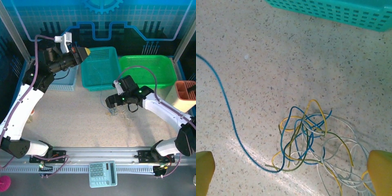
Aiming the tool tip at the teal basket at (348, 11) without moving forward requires 7 centimetres to the right and 8 centimetres up.
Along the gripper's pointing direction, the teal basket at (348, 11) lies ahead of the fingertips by 14 centimetres.
